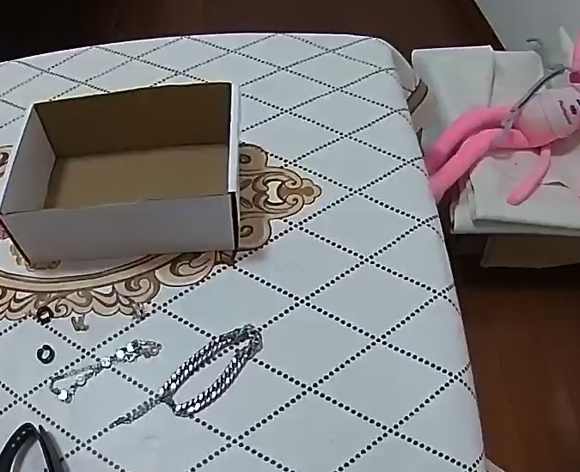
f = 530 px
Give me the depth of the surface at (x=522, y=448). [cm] around 72.3 centimetres
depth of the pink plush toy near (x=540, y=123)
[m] around 0.800 metres
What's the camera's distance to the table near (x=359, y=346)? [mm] around 361 millimetres
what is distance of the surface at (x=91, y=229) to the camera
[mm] around 362 millimetres
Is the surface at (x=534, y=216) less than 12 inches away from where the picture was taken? no
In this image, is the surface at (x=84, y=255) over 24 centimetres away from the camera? yes
